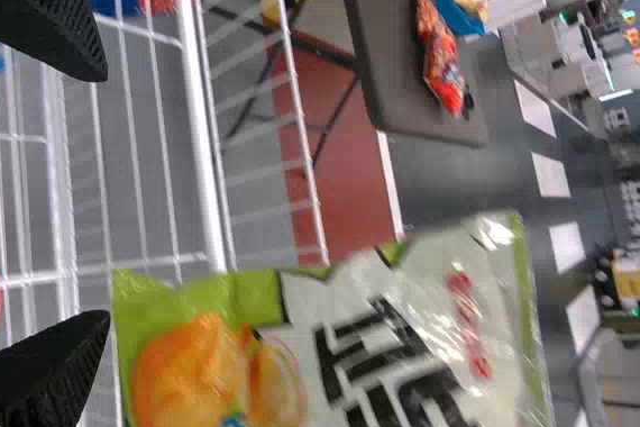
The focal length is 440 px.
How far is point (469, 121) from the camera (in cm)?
134.6
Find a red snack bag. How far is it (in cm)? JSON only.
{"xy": [444, 79], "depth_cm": 111.9}
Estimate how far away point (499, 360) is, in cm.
18.3
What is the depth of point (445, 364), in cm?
18.6
